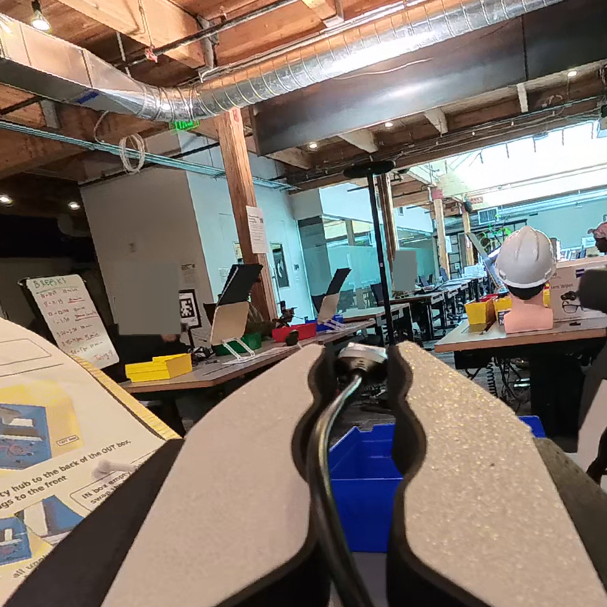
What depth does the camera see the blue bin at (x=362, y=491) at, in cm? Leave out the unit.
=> 54.6
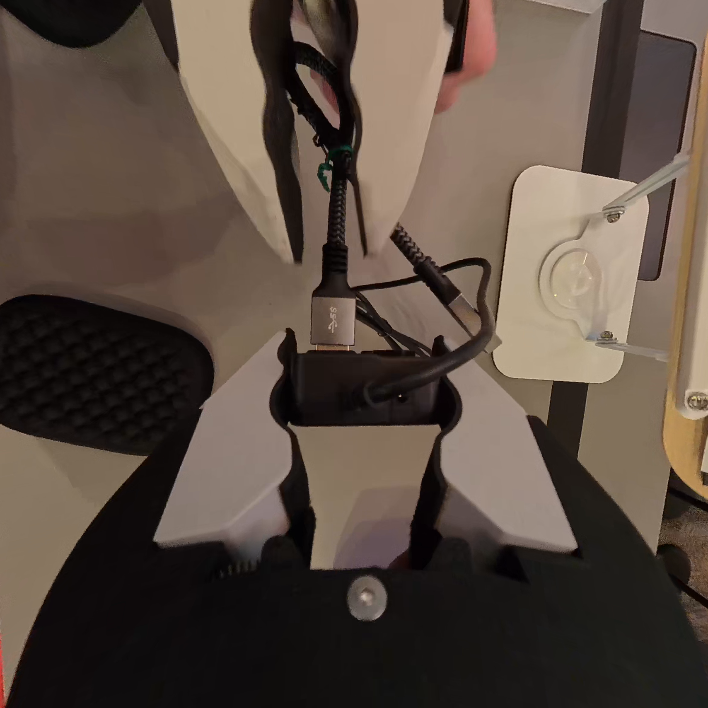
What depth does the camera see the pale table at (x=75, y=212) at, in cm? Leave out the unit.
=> 31.0
